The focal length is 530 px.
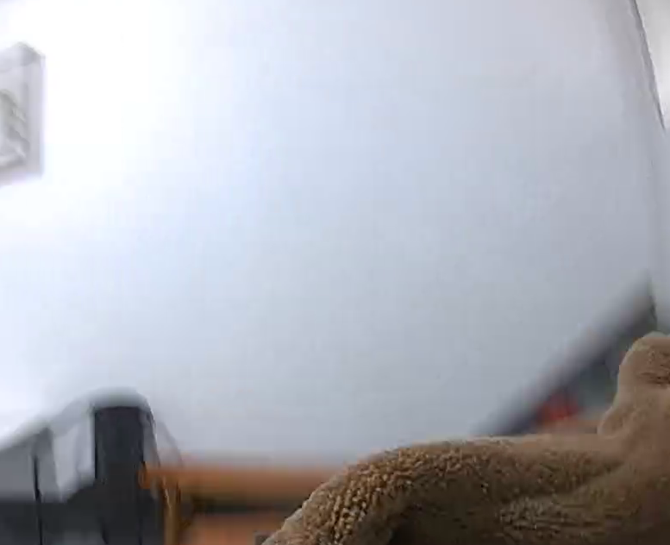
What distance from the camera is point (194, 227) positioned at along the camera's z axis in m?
2.14

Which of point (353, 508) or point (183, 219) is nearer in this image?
point (353, 508)

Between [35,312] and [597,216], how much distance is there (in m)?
2.53

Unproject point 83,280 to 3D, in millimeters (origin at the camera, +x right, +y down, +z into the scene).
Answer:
(-1087, -10, 2147)

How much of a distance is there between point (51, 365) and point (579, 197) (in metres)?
2.45

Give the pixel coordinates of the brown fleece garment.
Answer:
(575, 517)

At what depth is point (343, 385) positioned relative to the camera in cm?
215.6

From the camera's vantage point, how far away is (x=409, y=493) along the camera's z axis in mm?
93

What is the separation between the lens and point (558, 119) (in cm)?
213.8

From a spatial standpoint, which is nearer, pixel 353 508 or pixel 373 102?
pixel 353 508

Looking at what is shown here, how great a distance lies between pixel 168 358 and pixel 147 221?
591mm

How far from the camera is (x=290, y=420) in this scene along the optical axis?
2154mm

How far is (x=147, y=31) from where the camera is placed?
2126 millimetres

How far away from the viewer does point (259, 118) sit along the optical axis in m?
2.13

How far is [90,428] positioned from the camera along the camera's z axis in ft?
7.05

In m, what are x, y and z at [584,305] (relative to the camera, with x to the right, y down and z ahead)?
(1.102, 0.094, 2.186)

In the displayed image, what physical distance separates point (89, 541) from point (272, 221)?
5.821 ft
